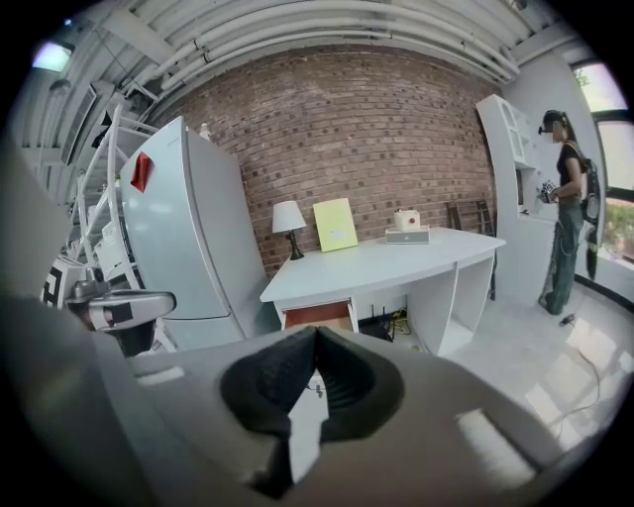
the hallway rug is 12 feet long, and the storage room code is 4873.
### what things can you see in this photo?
there's a fridge, a white desk with a lamp and a yellow board on it, a white cabinet, and a person wearing a backpack.

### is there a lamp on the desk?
yes, there is

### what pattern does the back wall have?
brown brick pattern

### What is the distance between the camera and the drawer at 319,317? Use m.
Estimated at 0.667 m.

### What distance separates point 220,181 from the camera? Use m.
Depth: 0.651 m.

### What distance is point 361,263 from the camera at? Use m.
The depth is 0.677 m.

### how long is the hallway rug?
12 feet

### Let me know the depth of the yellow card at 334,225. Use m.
0.962 m, roughly.

